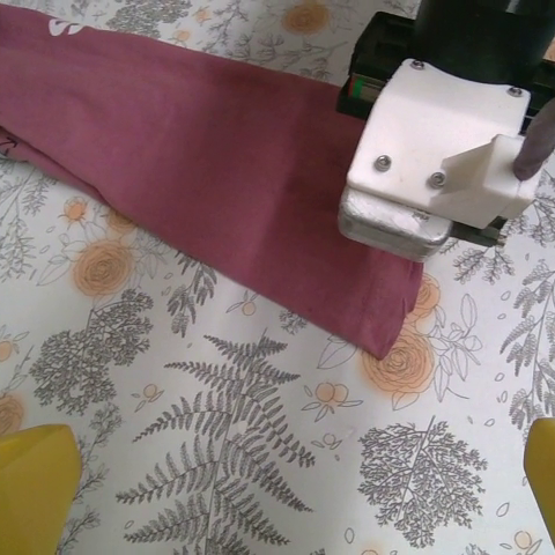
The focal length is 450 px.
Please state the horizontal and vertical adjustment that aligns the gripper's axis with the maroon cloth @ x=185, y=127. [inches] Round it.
left: 3, up: 1
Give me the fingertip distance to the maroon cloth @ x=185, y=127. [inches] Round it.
11
